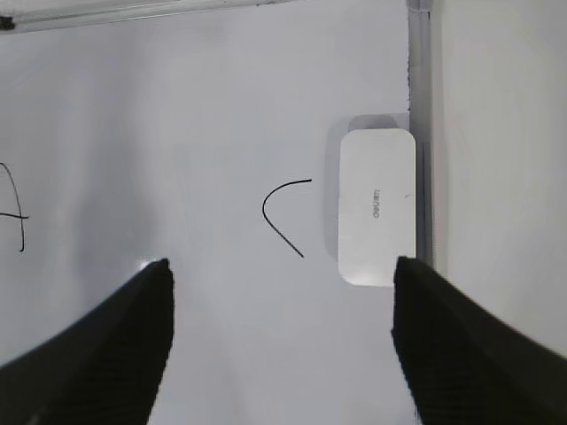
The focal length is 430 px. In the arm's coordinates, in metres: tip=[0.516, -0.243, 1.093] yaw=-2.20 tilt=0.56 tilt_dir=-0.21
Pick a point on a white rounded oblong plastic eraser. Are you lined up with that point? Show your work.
White rounded oblong plastic eraser: pixel (376, 188)
Where the gripper would land: (348, 251)
Gap right in the picture ≈ 0.024 m
Gap up in the picture ≈ 0.052 m
Picture right, in the arm's axes = (cos(yaw), sin(yaw)) = (cos(-2.20), sin(-2.20)) = (-0.589, -0.808)
Picture up, in the arm's axes = (-sin(yaw), cos(yaw)) = (0.808, -0.589)
Move = gap right · picture right + gap up · picture up = 0.024 · (-0.589, -0.808) + 0.052 · (0.808, -0.589) = (0.028, -0.050) m
New position = tip + move = (0.516, -0.243) + (0.028, -0.050) = (0.544, -0.293) m
Distance to move = √(0.028² + (-0.050)²) = 0.057 m
Lined up (within 0.02 m)? 0.057 ≥ 0.02, so no
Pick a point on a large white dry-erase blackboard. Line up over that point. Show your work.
Large white dry-erase blackboard: pixel (151, 132)
Where the gripper would land: (348, 251)
Gap right in the picture ≈ -0.202 m
Gap up in the picture ≈ 0.120 m
Picture right, in the arm's axes = (cos(yaw), sin(yaw)) = (cos(-2.20), sin(-2.20)) = (-0.589, -0.808)
Picture up, in the arm's axes = (-sin(yaw), cos(yaw)) = (0.808, -0.589)
Move = gap right · picture right + gap up · picture up = -0.202 · (-0.589, -0.808) + 0.120 · (0.808, -0.589) = (0.216, 0.093) m
New position = tip + move = (0.516, -0.243) + (0.216, 0.093) = (0.732, -0.150) m
Distance to move = √(0.216² + 0.093²) = 0.235 m
Lined up already (within 0.02 m)? 0.235 ≥ 0.02, so no
